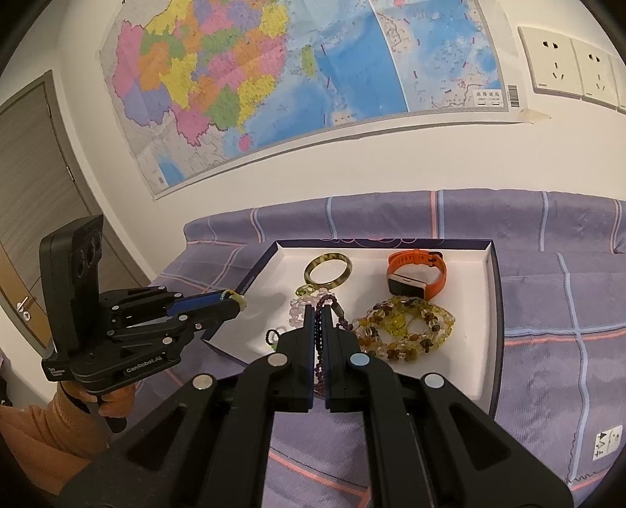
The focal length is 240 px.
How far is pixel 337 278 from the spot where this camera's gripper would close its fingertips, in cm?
15.6

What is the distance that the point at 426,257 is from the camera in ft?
0.820

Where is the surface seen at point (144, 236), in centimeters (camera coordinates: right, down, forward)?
(-85.3, -7.8, 97.9)

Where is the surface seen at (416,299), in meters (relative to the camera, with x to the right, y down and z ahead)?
(0.098, 0.046, 0.215)

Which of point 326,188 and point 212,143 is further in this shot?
point 212,143

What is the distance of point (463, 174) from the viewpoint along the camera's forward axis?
0.873 feet

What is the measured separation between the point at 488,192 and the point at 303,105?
0.286 metres

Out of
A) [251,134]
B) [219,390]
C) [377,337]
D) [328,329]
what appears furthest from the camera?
[251,134]

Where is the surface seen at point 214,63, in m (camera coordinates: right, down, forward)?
(-0.170, -0.320, 0.287)

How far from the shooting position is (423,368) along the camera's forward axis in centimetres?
17.1

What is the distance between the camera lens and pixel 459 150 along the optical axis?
0.250m

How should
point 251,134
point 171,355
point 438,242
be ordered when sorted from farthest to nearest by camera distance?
1. point 251,134
2. point 438,242
3. point 171,355

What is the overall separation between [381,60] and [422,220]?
0.223 meters

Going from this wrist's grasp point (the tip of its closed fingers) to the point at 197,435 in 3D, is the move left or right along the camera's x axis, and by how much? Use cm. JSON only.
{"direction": "left", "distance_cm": 3.2}

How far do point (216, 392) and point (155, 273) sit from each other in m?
1.590

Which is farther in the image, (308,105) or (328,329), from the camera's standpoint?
(308,105)

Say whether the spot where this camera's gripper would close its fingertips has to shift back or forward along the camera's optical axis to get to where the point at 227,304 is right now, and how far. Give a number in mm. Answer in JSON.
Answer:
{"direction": "forward", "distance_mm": 54}

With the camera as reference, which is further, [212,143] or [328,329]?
[212,143]

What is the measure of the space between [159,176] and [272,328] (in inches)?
23.82

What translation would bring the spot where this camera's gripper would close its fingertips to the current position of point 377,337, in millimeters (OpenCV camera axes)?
(56, 42, 76)

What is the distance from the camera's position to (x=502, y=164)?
228 mm

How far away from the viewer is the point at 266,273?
0.345m

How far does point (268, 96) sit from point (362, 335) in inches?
13.78

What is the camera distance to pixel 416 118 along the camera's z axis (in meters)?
0.251

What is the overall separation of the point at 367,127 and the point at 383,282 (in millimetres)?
203

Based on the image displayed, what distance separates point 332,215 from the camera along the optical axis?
38.3 centimetres

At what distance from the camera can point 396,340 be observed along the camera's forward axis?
0.196m
